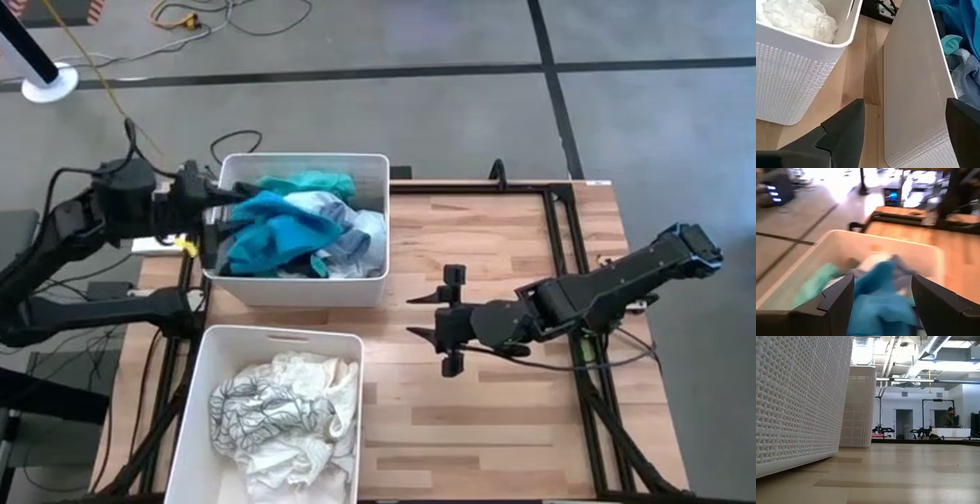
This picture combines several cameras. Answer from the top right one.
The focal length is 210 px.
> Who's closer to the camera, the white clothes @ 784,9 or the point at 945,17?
The white clothes @ 784,9
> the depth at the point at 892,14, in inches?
25.2 inches
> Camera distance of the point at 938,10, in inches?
14.9 inches
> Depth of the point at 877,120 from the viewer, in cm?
42.3 centimetres
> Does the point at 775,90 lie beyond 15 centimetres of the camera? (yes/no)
Yes
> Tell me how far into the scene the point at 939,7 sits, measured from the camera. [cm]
37.6 centimetres
